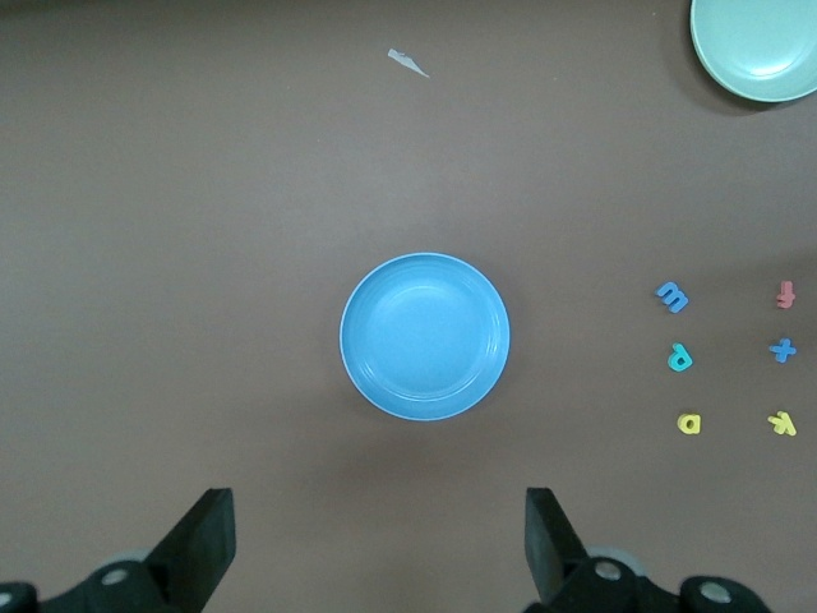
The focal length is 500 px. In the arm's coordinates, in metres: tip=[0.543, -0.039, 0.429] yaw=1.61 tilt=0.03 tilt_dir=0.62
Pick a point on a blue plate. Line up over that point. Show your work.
Blue plate: pixel (424, 325)
Where the gripper would land: (398, 323)
Gap right in the image ≈ 0.032 m
Gap up in the image ≈ -0.002 m
Image right, in the arm's axes = (cos(yaw), sin(yaw)) = (cos(1.61), sin(1.61)) = (-0.039, 0.999)
Image up, in the arm's axes = (-sin(yaw), cos(yaw)) = (-0.999, -0.039)
Move = gap right × image right + gap up × image up = 0.032 × (-0.039, 0.999) + (-0.002) × (-0.999, -0.039) = (0.001, 0.032) m
Goal = tip + move = (0.543, -0.039) + (0.001, 0.032) = (0.544, -0.007) m
Length of the move = √(0.001² + 0.032²) = 0.032 m
Lined up already (within 0.02 m)? 0.032 ≥ 0.02, so no
